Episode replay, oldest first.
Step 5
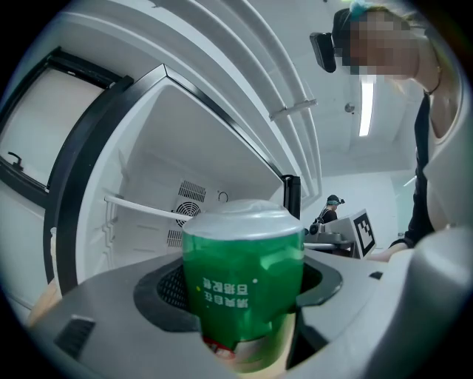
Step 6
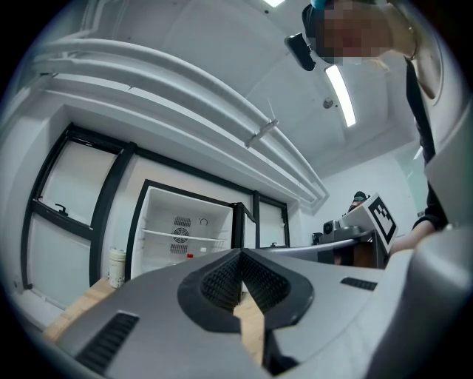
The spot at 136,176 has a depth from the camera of 33.4 inches.
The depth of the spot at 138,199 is 12.2 inches.
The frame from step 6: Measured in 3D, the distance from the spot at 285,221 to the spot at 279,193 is 27.7 inches.
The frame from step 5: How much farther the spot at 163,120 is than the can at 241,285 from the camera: 3.5 inches.
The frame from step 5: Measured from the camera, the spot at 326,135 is 83.4 inches away.
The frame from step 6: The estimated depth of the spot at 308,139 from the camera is 93.2 inches.
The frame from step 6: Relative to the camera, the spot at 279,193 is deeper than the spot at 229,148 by 20.8 inches.
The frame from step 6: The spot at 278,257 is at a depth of 3.3 inches.
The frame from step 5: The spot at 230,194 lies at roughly 17.5 inches from the camera.
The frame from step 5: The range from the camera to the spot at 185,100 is 4.8 inches.
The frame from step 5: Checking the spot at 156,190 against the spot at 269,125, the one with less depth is the spot at 156,190.
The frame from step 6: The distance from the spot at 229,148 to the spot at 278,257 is 51.0 inches.
